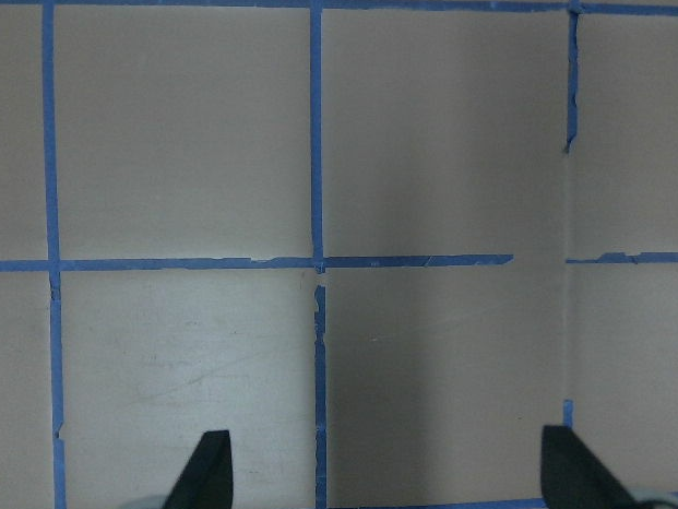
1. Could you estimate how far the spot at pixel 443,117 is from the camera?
Approximately 47.4 cm.
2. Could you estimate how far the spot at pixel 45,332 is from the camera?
Approximately 46.1 cm.
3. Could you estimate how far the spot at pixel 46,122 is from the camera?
Approximately 45.6 cm.
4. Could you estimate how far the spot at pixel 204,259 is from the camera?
Approximately 46.7 cm.
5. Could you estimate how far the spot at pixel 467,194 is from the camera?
Approximately 47.8 cm.
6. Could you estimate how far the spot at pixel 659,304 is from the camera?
Approximately 49.1 cm.
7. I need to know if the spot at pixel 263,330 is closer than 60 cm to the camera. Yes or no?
Yes.
